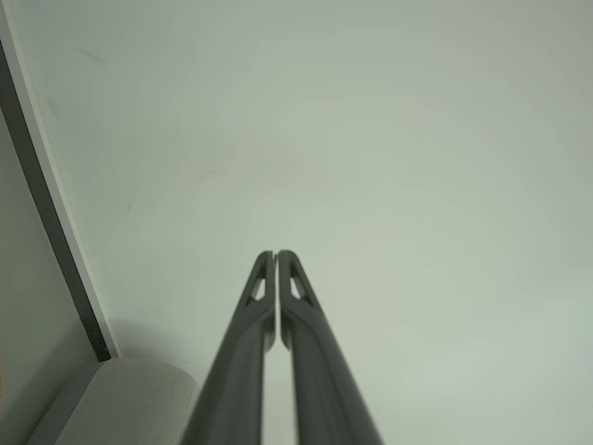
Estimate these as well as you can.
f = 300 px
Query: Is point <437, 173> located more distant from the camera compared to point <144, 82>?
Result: Yes.
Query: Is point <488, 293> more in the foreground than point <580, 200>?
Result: No.
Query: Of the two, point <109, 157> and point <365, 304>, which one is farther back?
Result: Looks like point <365, 304>.
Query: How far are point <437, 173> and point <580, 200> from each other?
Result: Estimated: 12.3 in.
